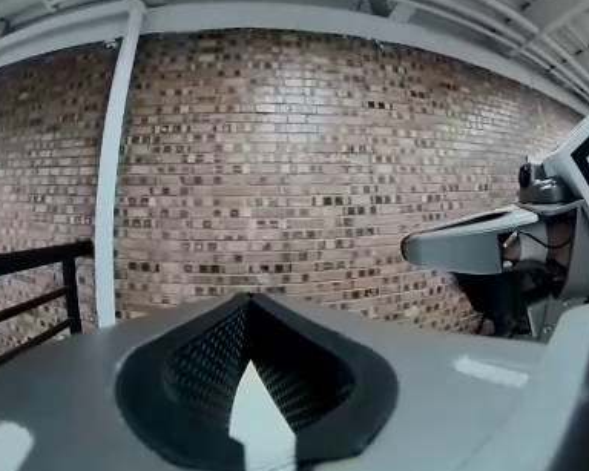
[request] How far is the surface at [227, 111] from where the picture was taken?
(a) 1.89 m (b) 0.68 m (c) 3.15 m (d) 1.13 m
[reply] d
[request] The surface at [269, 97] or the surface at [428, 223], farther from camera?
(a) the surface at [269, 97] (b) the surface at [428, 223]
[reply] b
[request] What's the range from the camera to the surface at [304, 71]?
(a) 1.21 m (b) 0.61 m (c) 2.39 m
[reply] a
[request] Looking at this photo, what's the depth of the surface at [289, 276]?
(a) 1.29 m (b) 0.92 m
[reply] a
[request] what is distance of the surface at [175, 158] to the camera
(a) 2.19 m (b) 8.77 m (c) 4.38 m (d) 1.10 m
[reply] d
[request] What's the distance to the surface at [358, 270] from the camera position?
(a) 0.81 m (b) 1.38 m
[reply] b
